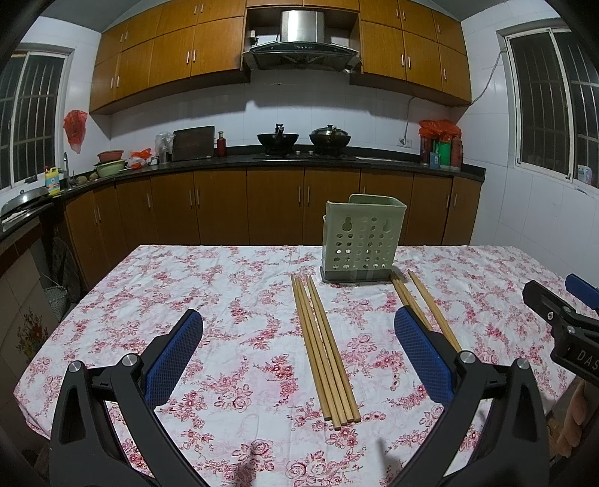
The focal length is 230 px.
Does pixel (283, 347) or pixel (145, 306) sit farther from the camera?
pixel (145, 306)

Quick one: depth of pixel (218, 323), in metres?
~0.30 m

How far off is pixel (423, 163) from whoever took this picture, in metres?
~1.86 m

depth of pixel (308, 156)
(in metres)
~1.55 m

Q: distance between pixel (218, 323) and pixel (423, 163), in metres?
~2.20 m

How far is pixel (269, 217) from pixel (283, 347), in metres?
~1.36 m

What's the z-distance of pixel (226, 241) from the camera, in metres?
~1.64 m

Give an estimate of the distance between pixel (308, 156) and pixel (226, 241). (in metres)
~0.85 m

